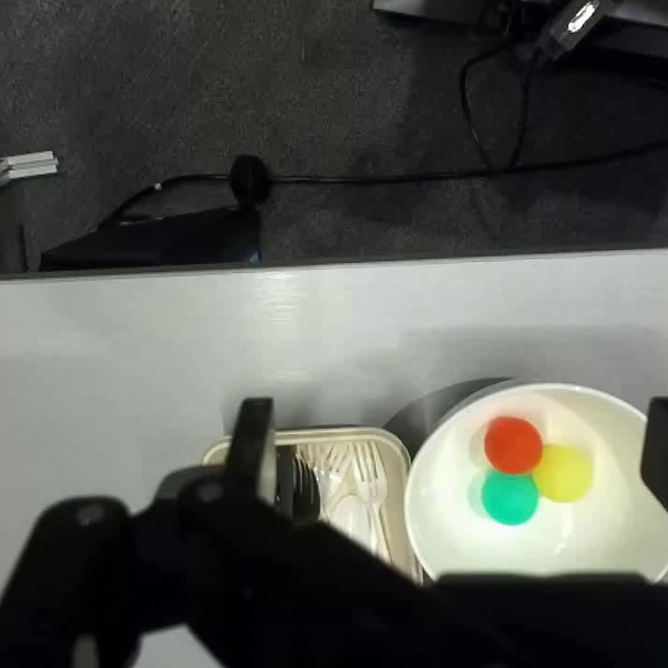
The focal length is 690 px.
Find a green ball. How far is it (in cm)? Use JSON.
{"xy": [511, 491], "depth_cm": 48.3}
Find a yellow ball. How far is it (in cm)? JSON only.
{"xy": [565, 465], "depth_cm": 47.6}
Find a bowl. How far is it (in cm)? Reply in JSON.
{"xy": [610, 533], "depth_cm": 48.7}
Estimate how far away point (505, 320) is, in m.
0.492
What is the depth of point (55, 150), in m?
1.292
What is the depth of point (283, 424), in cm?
53.4
